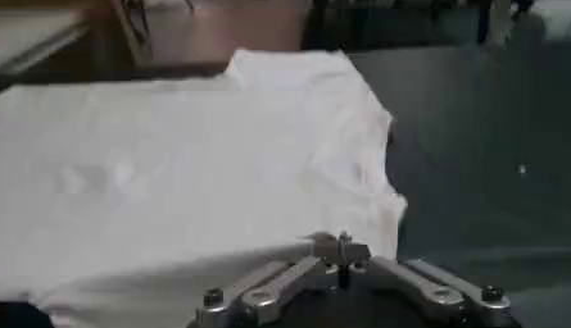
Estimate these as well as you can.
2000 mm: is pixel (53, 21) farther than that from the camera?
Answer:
No.
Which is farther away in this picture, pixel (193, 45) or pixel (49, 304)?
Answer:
pixel (193, 45)
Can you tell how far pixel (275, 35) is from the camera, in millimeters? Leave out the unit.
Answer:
3488
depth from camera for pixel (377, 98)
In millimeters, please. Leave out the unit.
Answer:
552
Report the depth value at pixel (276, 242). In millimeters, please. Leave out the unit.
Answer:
347
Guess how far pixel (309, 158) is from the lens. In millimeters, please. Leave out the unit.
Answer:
451
